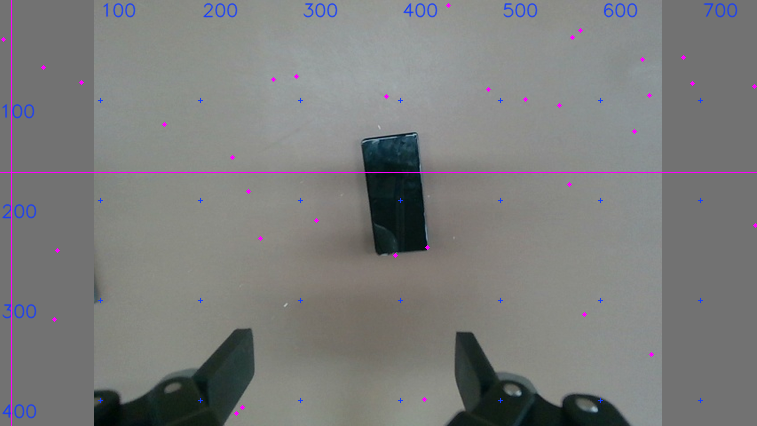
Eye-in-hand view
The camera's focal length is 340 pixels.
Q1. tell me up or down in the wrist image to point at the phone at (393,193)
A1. Up.

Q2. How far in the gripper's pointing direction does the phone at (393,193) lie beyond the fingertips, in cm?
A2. Roughly 29.4 centimeters.

